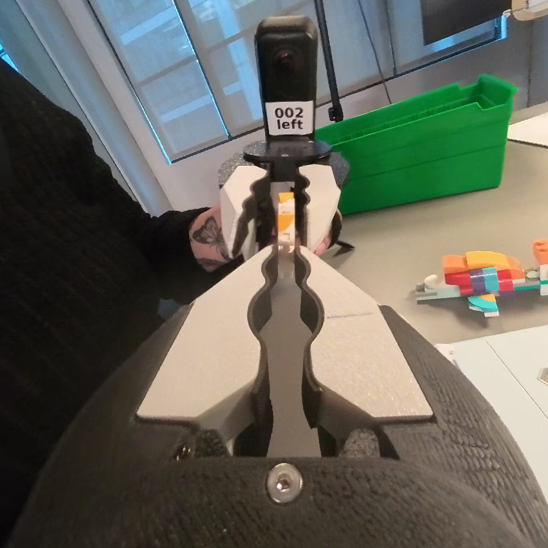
Prompt: depth from camera for the green bin at (425, 154)
Reply in plain English.
Response: Maybe 347 millimetres.

Prompt: depth from camera for the brick fish at (502, 281)
Reply in plain English.
Response: Maybe 198 millimetres.

Prompt: depth from camera for point (385, 154)
Reply in plain English.
Response: Maybe 363 millimetres.

Prompt: depth from camera for point (219, 129)
Reply in plain English.
Response: Maybe 2893 millimetres.

Prompt: depth from camera for point (222, 346)
Reply in plain English.
Response: Maybe 82 millimetres.

Prompt: depth from camera for point (487, 356)
Reply in plain English.
Response: Maybe 176 millimetres.

Prompt: Of point (375, 180) and point (362, 57), which lies nearer to the camera? Reply in plain English.
Response: Point (375, 180) is nearer the lens.

